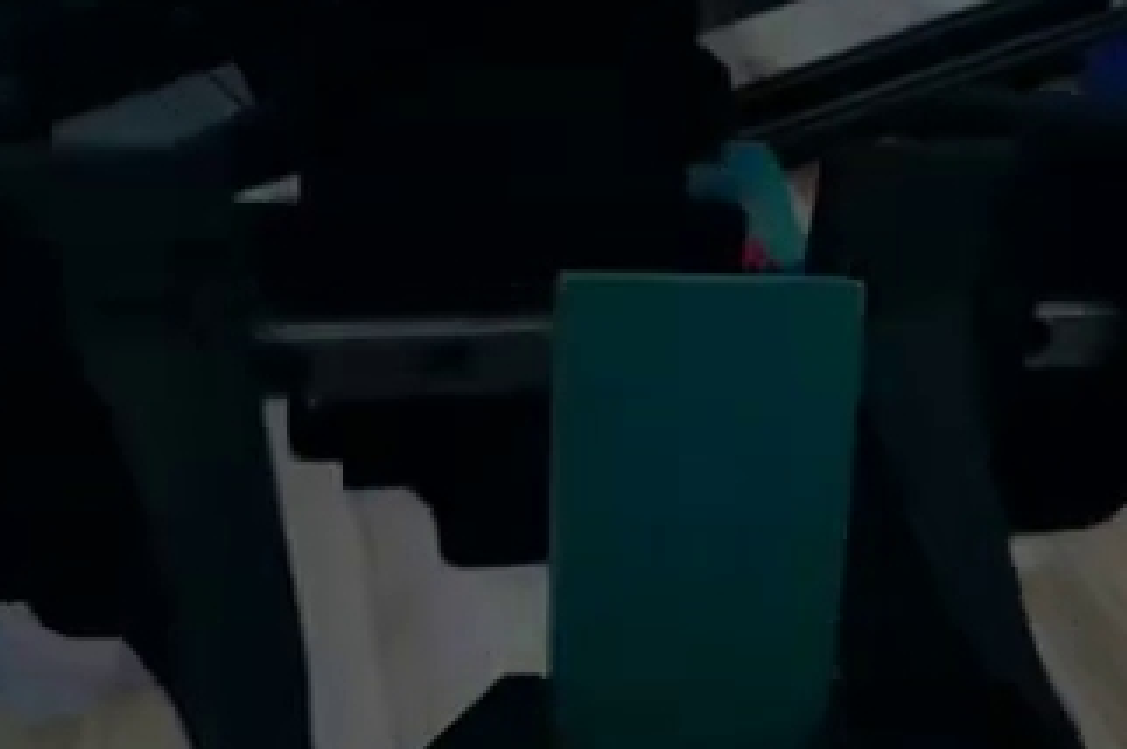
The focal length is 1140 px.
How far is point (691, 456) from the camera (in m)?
0.090
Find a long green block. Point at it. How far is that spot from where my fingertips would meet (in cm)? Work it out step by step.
Where the fingertips would meet: at (686, 724), depth ≈ 10.9 cm
Long green block: at (701, 362), depth ≈ 8.8 cm
Forward = object depth - fingertip depth = 8.8 - 10.9 = -2.1 cm
Right of the fingertips ≈ -0.1 cm
Down from the fingertips ≈ -3.2 cm
Distance = √(forward² + right² + down²) = √((-2.1)² + (-0.1)² + (-3.2)²) = 3.8 cm
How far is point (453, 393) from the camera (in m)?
0.153
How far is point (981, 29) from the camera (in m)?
0.675
